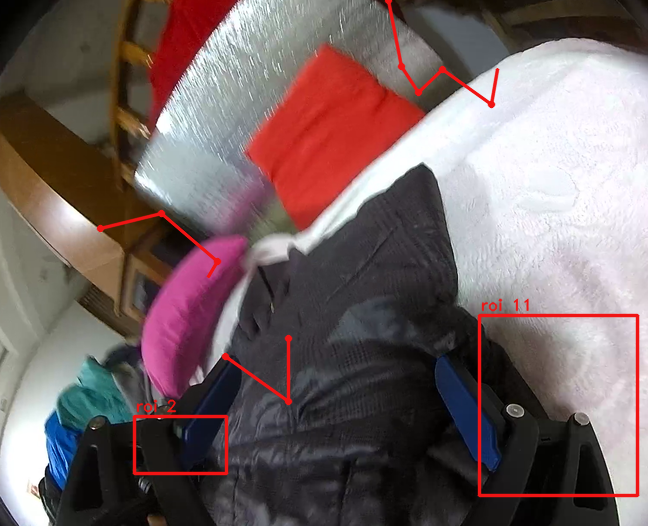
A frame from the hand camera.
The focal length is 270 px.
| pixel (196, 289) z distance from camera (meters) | 0.425 |
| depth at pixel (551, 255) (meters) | 0.102 |
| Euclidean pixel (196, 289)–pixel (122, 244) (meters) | 0.565 |
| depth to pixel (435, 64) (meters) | 0.500 |
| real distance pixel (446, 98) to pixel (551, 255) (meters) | 0.662 |
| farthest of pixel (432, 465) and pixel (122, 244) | pixel (122, 244) |
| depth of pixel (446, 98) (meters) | 0.552 |
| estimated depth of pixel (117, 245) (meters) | 0.707 |
